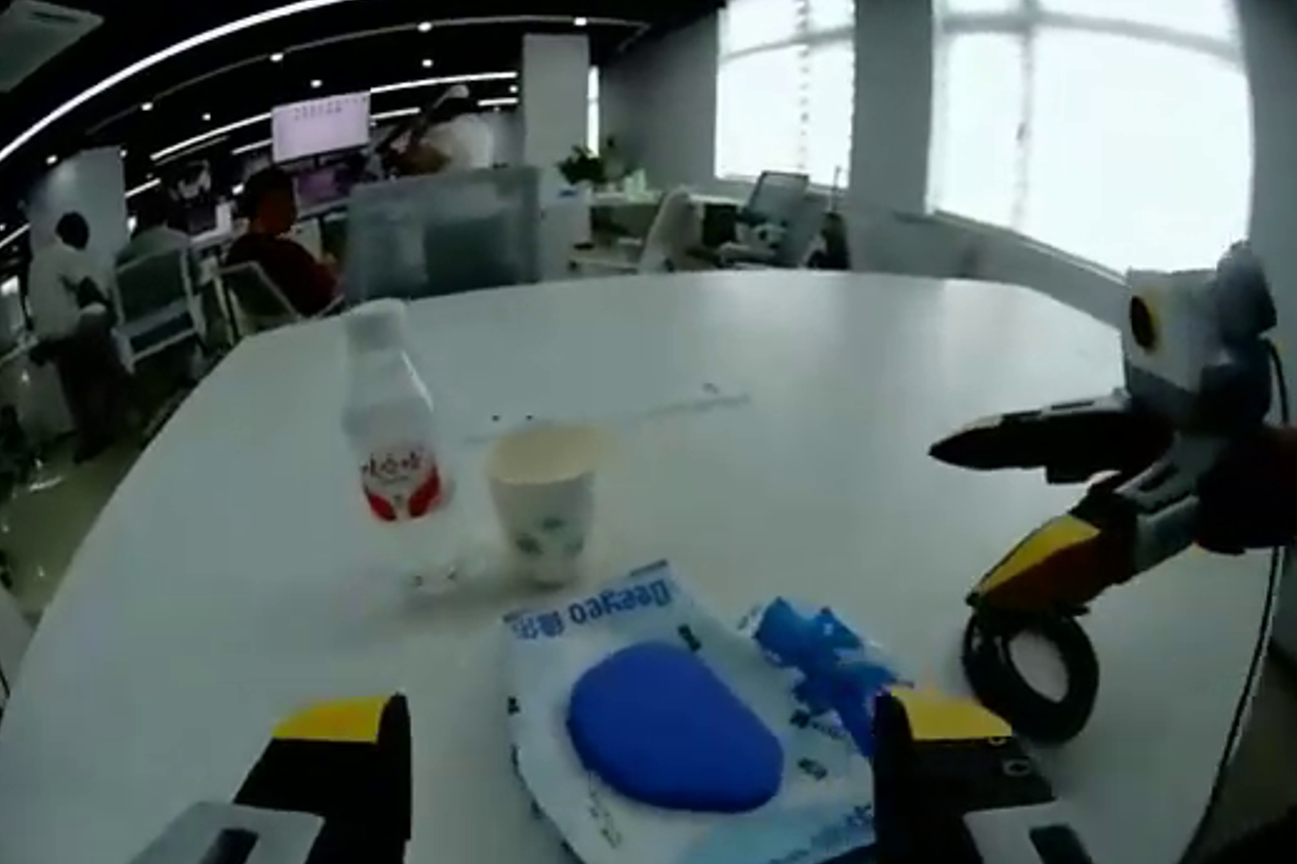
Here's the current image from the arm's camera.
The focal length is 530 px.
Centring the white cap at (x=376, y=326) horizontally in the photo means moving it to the right.
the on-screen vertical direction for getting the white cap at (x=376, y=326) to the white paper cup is down
